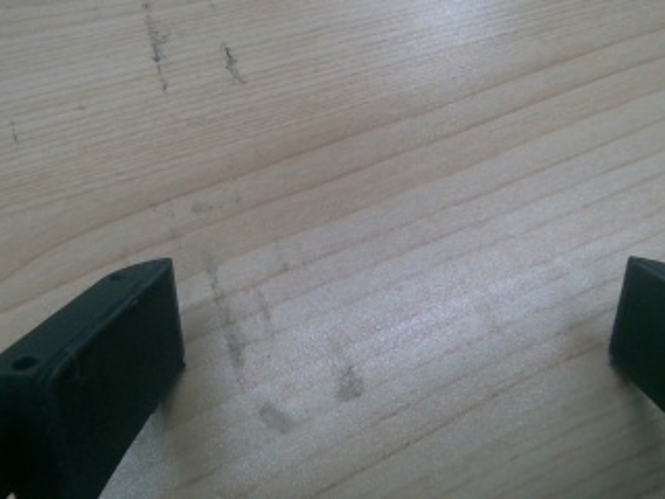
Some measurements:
- Can you tell how far the spot at (333, 154) is from the camera? Roughly is fine.
- That's 12 cm.
- Which lies at the greater depth: the spot at (136, 335) or the spot at (564, 358)?
- The spot at (564, 358), by depth.
- Which lies at a shorter distance from the camera: the spot at (325, 73) or the spot at (497, 379)?
- It looks like the spot at (497, 379) is nearer.
- How far away does the spot at (271, 254) sit from the point where this was shot? Roughly is fine.
- Looks like 11 cm.
